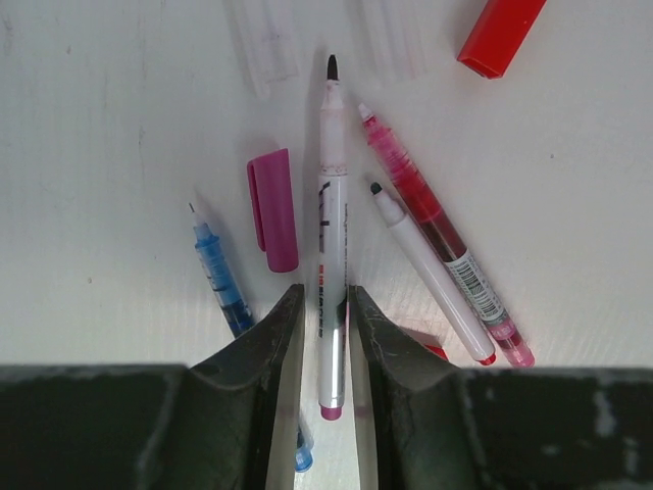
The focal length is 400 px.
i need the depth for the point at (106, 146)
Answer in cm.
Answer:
~13 centimeters
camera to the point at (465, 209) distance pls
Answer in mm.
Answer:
~141 millimeters
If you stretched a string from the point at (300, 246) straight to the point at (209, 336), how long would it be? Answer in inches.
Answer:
~2 inches
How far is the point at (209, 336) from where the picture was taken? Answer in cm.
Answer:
~16 centimeters
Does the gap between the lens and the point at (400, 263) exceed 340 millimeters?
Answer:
no
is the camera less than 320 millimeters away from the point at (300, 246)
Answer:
yes
